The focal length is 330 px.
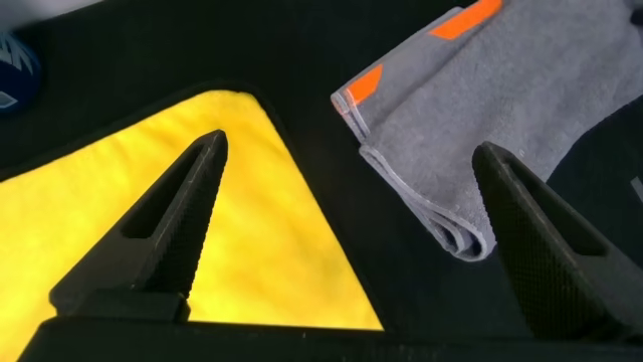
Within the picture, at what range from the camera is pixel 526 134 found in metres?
0.327

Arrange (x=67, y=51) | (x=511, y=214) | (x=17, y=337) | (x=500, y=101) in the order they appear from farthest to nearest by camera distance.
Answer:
1. (x=500, y=101)
2. (x=67, y=51)
3. (x=17, y=337)
4. (x=511, y=214)

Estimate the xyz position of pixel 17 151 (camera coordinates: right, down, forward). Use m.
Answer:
(-0.222, -0.021, 0.239)

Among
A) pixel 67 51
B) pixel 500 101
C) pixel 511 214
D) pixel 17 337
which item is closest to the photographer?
pixel 511 214

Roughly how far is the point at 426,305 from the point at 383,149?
13.9cm

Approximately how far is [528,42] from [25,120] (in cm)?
48.1

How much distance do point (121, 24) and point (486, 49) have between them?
0.351 m

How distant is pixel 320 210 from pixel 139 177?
14.4cm

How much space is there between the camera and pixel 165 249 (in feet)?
0.251

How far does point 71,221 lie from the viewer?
0.232 meters

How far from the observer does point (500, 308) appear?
28.7 centimetres

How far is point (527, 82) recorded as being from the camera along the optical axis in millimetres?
341

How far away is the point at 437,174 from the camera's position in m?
0.296

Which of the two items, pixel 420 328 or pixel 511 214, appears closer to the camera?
pixel 511 214

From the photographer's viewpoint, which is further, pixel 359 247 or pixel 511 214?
pixel 359 247

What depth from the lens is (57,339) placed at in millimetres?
51

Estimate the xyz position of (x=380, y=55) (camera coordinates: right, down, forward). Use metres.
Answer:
(0.063, -0.120, 0.315)

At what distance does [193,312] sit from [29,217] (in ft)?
0.440

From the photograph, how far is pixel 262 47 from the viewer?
294mm

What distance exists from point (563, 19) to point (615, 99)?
109 millimetres

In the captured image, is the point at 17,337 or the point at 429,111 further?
the point at 429,111

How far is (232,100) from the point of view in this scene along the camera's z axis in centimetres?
27.0

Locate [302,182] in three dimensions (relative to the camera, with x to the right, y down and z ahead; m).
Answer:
(-0.010, 0.002, 0.271)
